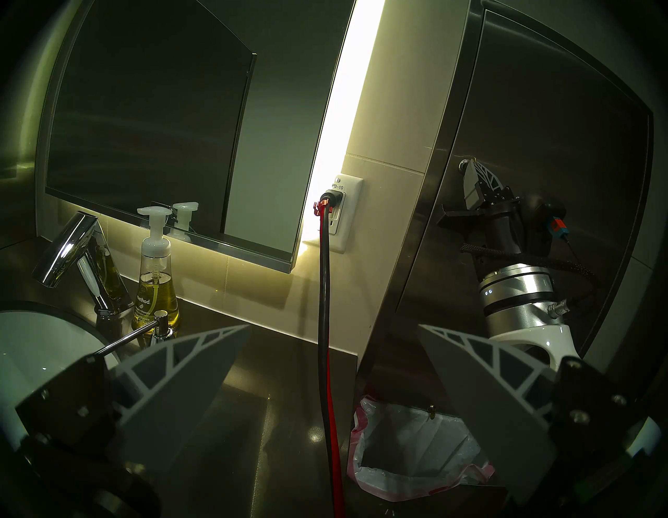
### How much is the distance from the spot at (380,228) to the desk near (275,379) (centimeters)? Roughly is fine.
29 centimeters

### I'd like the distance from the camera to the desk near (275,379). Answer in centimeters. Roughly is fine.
38 centimeters

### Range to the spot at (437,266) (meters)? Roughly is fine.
0.40 meters

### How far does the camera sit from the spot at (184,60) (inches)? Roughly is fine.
12 inches

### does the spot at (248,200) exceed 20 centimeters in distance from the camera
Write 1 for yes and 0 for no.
1

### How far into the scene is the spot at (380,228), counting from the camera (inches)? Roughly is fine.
16 inches

